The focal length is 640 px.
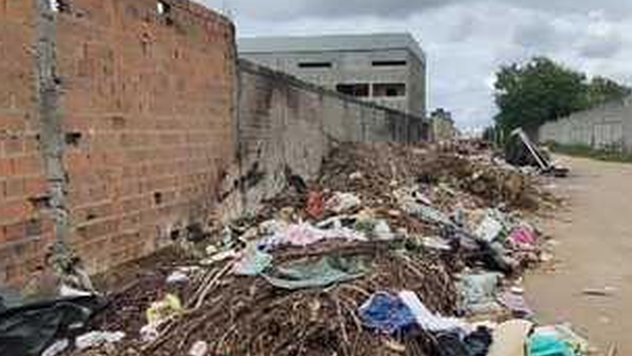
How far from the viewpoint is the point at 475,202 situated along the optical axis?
11077mm

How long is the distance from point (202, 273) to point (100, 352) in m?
1.39

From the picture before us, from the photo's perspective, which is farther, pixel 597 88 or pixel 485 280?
pixel 597 88

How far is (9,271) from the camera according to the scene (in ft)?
15.2

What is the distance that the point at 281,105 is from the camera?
1020 cm

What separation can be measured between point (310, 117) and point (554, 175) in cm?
1047

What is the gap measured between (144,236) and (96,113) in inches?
50.6

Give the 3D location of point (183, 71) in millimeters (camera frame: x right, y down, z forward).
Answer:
(-1324, -1089, 7105)

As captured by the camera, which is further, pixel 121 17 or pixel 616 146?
pixel 616 146

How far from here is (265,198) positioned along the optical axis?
934 centimetres

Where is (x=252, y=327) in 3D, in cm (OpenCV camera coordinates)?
(-36, 89, 387)

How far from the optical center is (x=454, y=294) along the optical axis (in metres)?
5.18

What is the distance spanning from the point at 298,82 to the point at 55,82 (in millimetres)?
6273

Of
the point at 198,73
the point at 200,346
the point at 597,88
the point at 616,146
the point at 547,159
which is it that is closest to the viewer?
the point at 200,346

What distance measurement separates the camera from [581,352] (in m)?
4.31

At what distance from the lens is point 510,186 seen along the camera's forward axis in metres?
12.2

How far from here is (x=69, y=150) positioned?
526 centimetres

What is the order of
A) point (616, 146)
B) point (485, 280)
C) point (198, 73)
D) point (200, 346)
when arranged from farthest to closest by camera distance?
point (616, 146) > point (198, 73) > point (485, 280) > point (200, 346)

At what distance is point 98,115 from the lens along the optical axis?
221 inches

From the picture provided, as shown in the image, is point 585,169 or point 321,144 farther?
point 585,169

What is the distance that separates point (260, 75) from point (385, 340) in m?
6.22

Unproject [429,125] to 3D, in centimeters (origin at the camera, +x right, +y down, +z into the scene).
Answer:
(657, -297, 3654)

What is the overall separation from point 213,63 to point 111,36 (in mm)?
2037
